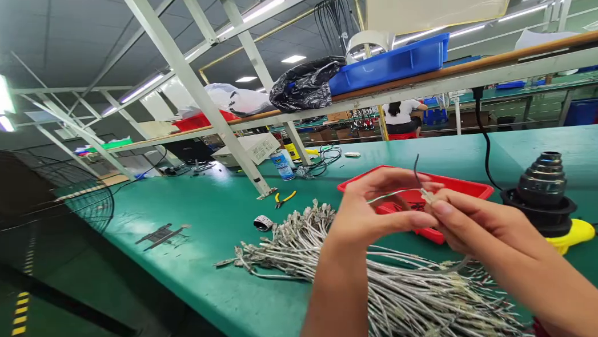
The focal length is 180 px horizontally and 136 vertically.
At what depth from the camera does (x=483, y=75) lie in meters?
0.236

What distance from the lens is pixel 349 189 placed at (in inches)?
7.03

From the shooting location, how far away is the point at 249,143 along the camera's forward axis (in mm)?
1559

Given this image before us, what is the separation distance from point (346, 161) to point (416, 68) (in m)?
0.814

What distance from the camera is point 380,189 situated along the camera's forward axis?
186 millimetres

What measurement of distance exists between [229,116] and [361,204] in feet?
2.369

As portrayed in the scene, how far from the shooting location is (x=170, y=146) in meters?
2.165

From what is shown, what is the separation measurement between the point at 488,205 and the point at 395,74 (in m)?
0.341

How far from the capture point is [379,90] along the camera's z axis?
1.132 ft

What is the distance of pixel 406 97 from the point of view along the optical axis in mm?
329

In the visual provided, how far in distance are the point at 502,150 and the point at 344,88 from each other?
0.903 meters

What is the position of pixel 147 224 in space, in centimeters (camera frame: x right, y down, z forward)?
(-75.0, 37.5, 111.9)

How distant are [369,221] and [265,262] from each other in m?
0.444

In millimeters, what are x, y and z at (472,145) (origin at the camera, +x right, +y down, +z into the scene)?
(1022, -176, 868)

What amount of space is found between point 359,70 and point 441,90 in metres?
0.170

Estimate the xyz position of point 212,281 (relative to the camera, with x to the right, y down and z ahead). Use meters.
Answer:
(-0.200, 0.360, 0.514)

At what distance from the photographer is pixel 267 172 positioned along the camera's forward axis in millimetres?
1377

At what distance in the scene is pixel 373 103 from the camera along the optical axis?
1.234 ft
